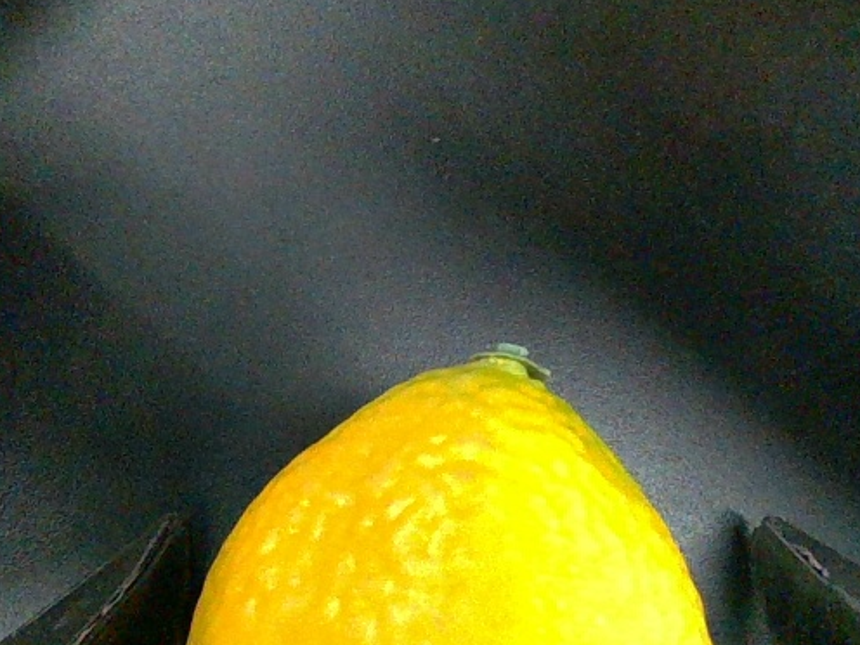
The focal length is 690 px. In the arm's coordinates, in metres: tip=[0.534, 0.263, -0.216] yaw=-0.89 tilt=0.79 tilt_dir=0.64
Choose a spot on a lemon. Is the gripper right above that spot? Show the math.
Lemon: pixel (451, 592)
Going straight down, the gripper lands at: (460, 545)
Offset right in the image ≈ -0.006 m
Offset up in the image ≈ -0.006 m
Image right, in the arm's axes = (cos(yaw), sin(yaw)) = (cos(-0.89), sin(-0.89)) = (0.629, -0.777)
Image up, in the arm's axes = (-sin(yaw), cos(yaw)) = (0.777, 0.629)
Move = offset right · image right + offset up · image up = -0.006 · (0.629, -0.777) + (-0.006) · (0.777, 0.629) = (-0.008, 0.001) m
New position = tip + move = (0.534, 0.263) + (-0.008, 0.001) = (0.526, 0.264) m
Length of the move = √((-0.008)² + 0.001²) = 0.008 m
Lined up (within 0.02 m)? 0.008 < 0.02, so yes
